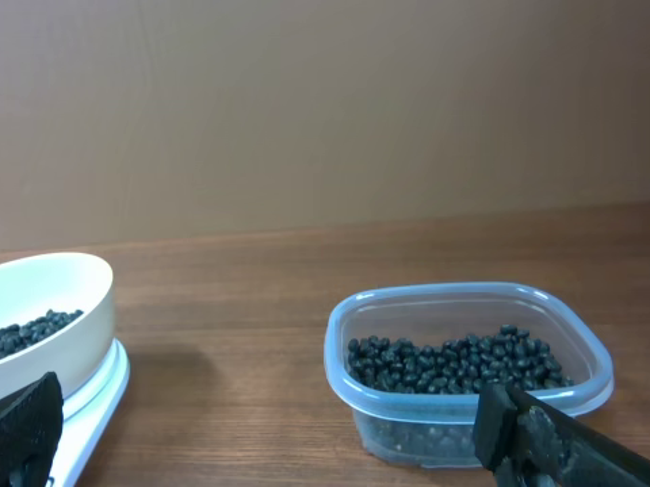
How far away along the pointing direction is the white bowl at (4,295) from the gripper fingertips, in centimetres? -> 26.6 centimetres.
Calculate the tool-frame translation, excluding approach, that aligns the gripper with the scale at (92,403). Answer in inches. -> Left by 5.5 inches, down by 7.1 inches.
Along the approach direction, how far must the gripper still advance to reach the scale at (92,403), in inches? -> 7.1 inches.
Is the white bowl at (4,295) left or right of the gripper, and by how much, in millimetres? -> Left by 248 millimetres.
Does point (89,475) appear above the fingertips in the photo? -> No.
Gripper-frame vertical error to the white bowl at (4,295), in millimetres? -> Down by 137 millimetres.
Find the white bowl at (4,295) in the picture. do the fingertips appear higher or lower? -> Lower.
